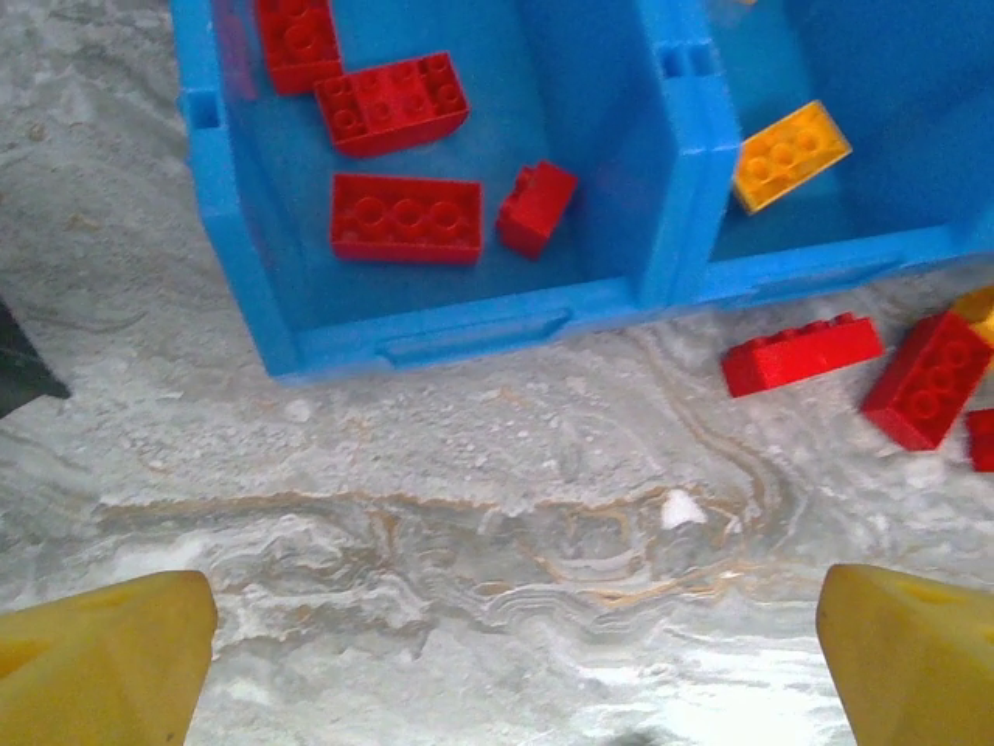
**Question:** whats the distance gripper tips -> the blue bin at pixel (451, 330)
**Answer:** 14.3 centimetres.

